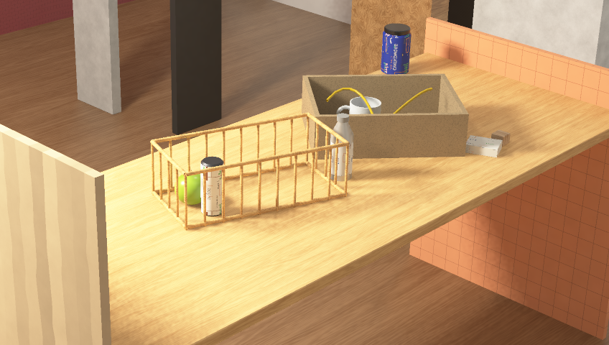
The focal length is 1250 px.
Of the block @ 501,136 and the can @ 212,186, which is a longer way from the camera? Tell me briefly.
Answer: The block sits farther back.
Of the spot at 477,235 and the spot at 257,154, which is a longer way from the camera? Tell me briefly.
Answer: The spot at 477,235 sits farther back.
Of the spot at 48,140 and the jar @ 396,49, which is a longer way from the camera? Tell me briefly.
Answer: The spot at 48,140 sits farther back.
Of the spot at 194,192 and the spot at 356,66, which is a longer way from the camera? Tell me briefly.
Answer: The spot at 356,66 sits farther back.
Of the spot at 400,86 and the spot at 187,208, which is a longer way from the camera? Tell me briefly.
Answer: The spot at 400,86 sits farther back.
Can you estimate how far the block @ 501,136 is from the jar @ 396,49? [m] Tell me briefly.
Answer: I get 0.57 m.
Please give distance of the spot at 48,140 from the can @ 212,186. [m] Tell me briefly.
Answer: Somewhere around 2.41 m.
